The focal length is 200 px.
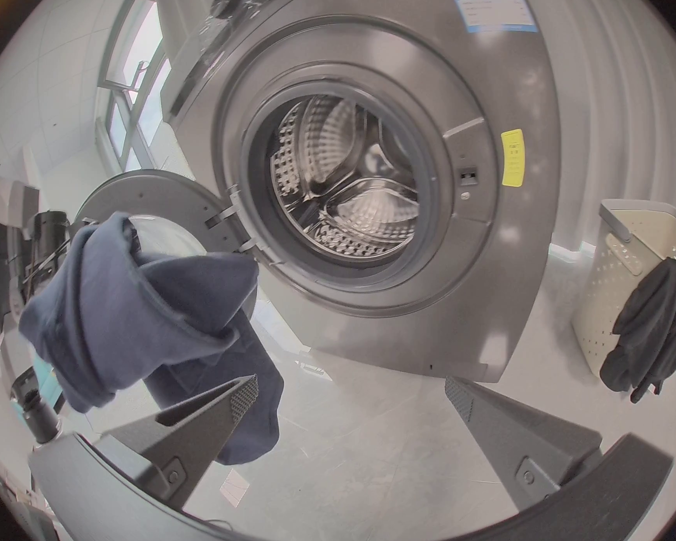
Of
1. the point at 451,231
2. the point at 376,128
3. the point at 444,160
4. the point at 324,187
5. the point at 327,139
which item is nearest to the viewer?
the point at 444,160

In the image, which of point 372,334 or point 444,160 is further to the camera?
point 372,334

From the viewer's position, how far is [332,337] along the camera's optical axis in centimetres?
51.5

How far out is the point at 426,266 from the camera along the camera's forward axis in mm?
266

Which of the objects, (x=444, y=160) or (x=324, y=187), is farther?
(x=324, y=187)

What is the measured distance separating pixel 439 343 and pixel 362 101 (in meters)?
0.391

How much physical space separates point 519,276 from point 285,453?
2.038 ft

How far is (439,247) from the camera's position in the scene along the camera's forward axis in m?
0.240

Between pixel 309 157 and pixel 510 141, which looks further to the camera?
pixel 309 157

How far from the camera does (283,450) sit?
40.1 centimetres

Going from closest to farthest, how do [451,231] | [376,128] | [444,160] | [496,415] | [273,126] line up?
1. [496,415]
2. [444,160]
3. [451,231]
4. [273,126]
5. [376,128]

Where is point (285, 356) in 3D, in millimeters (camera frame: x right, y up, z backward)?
(-192, -308, -681)

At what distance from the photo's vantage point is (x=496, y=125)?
12.7 centimetres

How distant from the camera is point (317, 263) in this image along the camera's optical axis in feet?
1.339

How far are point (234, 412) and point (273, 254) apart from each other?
1.222 feet

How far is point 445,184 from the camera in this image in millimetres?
191

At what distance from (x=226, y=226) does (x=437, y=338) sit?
44.7cm

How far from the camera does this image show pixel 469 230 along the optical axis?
0.206 meters

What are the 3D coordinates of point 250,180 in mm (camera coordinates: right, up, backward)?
(-152, 157, -320)

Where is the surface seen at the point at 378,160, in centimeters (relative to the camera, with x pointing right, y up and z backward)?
(9.7, 27.5, -46.0)

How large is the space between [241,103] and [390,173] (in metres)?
0.367

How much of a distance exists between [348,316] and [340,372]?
0.823 ft

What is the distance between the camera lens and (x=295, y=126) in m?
0.498
